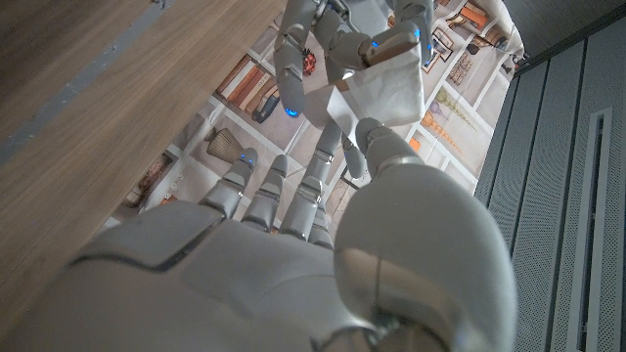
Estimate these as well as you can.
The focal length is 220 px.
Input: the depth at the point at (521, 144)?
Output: Around 58.2 inches.
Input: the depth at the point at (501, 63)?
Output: Around 34.7 inches.
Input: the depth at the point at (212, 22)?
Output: Around 15.6 inches.
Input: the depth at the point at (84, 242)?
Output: Around 16.2 inches.
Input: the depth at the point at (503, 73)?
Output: Around 34.5 inches.
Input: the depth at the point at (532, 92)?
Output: Around 63.8 inches.
